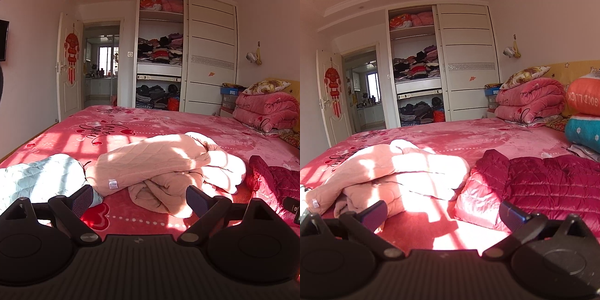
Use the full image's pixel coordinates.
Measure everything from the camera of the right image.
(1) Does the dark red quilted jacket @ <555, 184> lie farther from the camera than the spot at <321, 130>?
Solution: nope
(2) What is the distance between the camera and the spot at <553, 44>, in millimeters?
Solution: about 1232mm
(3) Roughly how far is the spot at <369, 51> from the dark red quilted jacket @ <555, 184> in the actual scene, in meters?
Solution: about 3.53m
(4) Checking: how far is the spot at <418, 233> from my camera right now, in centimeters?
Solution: about 31cm
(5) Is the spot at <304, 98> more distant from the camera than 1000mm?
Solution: yep
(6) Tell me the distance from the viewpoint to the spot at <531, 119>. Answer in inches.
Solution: about 44in
